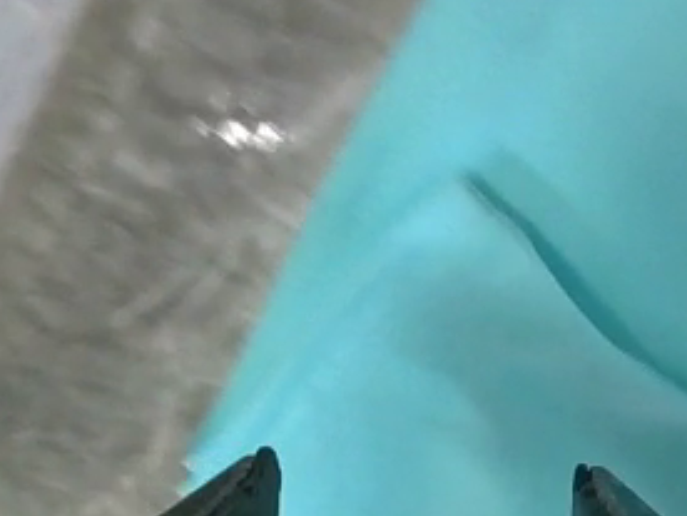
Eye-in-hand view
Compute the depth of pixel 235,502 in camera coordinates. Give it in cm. 12.2 cm
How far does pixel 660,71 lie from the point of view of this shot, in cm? 17.5 cm
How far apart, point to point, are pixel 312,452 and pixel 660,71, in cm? 10.8 cm
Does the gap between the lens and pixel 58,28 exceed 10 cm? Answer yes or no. Yes
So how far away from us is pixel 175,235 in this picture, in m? 0.213 m
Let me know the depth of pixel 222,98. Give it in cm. 20.2 cm
